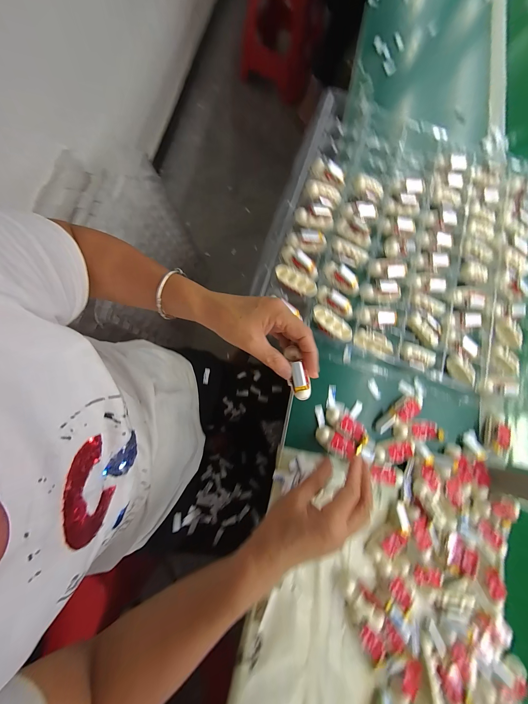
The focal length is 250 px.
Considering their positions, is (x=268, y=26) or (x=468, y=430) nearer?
(x=468, y=430)

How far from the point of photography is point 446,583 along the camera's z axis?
322 mm

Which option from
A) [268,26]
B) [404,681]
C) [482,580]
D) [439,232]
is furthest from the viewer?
[268,26]

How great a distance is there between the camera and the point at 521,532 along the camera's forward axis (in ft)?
2.44

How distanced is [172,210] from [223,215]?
0.34m

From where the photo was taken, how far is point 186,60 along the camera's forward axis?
116.1 cm

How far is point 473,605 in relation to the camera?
1.036 feet

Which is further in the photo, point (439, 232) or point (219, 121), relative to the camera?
point (219, 121)

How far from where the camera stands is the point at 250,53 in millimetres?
1355

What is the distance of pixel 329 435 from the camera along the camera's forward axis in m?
0.35

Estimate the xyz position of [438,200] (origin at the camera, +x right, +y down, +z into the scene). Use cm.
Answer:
(30.5, -26.6, 43.5)

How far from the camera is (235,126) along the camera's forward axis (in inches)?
65.13

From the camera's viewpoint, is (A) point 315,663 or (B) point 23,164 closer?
(A) point 315,663

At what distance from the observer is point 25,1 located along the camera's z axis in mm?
446

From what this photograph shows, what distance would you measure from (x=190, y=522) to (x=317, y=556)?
282 mm

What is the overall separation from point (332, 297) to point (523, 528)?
984 millimetres

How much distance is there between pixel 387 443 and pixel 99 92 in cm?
100.8

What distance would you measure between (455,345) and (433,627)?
0.37 metres

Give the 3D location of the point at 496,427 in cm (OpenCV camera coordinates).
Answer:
(35.1, 11.3, 37.5)

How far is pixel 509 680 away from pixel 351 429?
33.1cm

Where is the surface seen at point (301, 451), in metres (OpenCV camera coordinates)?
(0.053, 0.140, 0.350)

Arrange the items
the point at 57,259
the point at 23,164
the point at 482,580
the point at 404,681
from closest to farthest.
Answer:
the point at 57,259, the point at 404,681, the point at 482,580, the point at 23,164

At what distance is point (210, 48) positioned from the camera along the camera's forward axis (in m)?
1.27
